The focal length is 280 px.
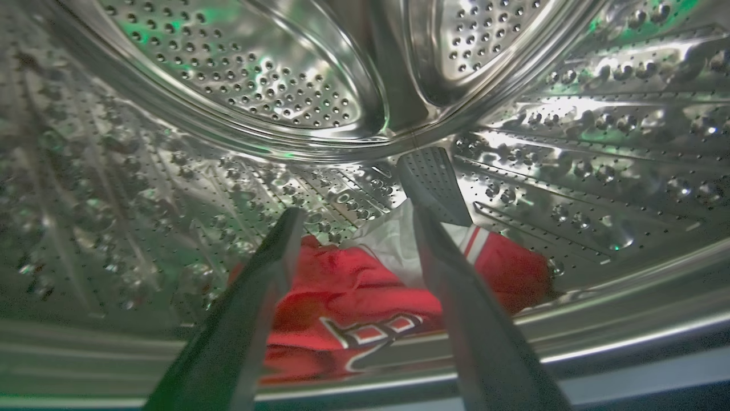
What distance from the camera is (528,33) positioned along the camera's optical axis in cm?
29.9

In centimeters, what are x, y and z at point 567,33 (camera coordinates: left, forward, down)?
(-21.5, 28.6, -17.5)

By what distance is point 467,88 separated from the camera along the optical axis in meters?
0.341

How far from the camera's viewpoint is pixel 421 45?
30.5cm

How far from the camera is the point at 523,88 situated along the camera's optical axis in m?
0.321

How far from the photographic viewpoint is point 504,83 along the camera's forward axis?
0.327m

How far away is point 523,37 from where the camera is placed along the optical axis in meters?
0.303

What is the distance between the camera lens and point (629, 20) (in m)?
0.252

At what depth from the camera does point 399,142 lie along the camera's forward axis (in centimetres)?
36.0

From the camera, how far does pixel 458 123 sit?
0.356m
